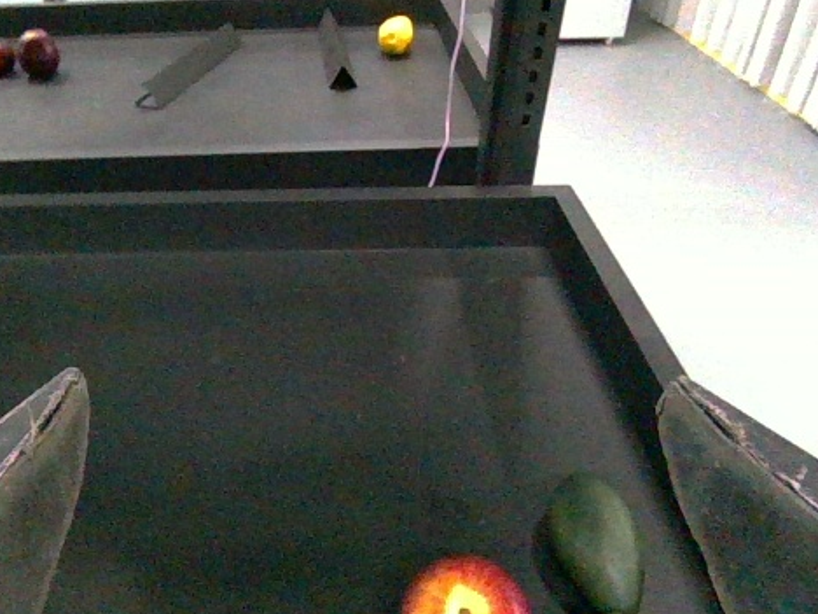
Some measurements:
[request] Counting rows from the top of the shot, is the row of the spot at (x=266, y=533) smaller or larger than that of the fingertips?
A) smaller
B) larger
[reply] B) larger
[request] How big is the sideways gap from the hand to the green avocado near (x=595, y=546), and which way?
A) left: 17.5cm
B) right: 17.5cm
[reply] B) right: 17.5cm
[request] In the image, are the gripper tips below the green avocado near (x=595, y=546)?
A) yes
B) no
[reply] B) no
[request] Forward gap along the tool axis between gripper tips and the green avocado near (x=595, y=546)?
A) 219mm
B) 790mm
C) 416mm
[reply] A) 219mm
